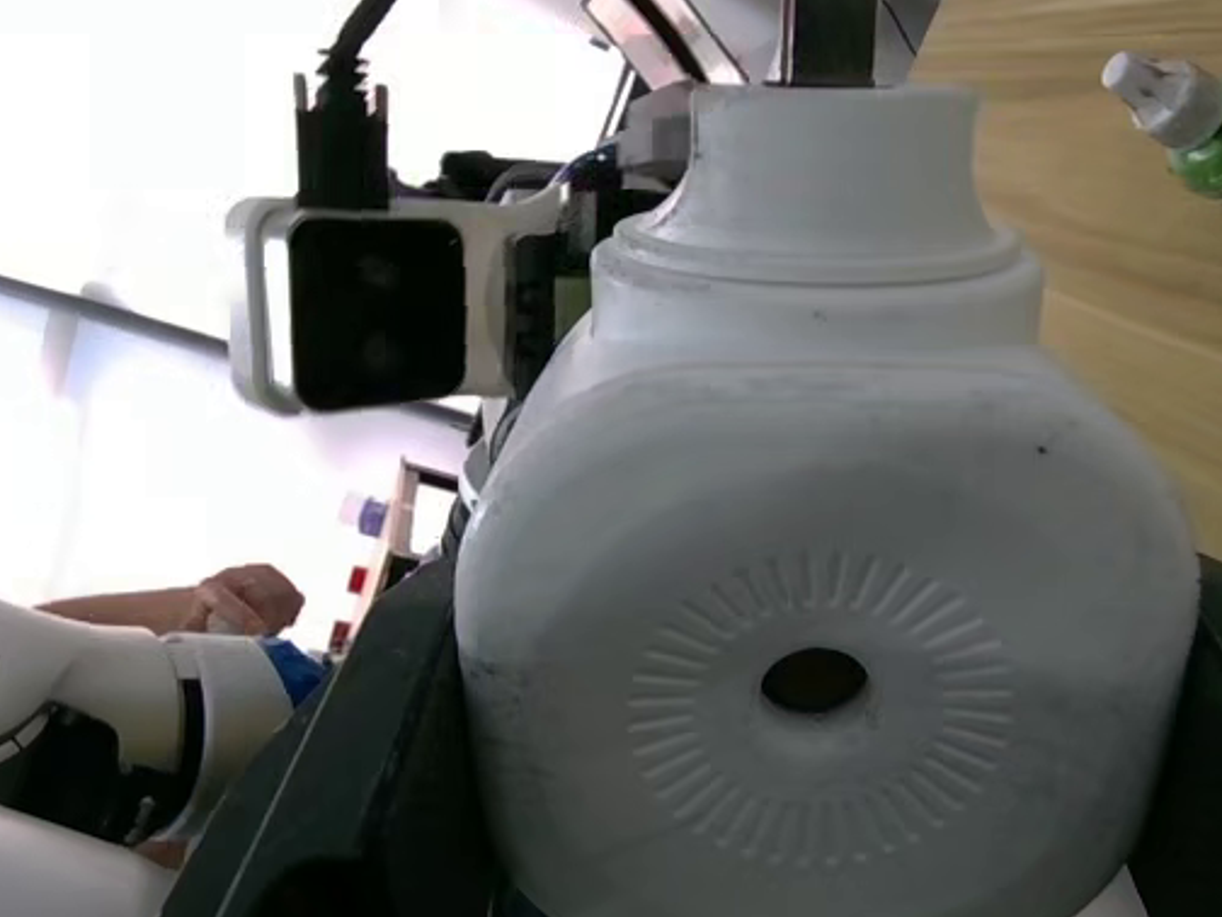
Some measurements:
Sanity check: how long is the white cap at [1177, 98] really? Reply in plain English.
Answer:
The true length of the white cap at [1177, 98], not its pixel size, is 0.045 metres.
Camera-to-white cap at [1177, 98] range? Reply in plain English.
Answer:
The range from the camera to the white cap at [1177, 98] is 0.317 metres.
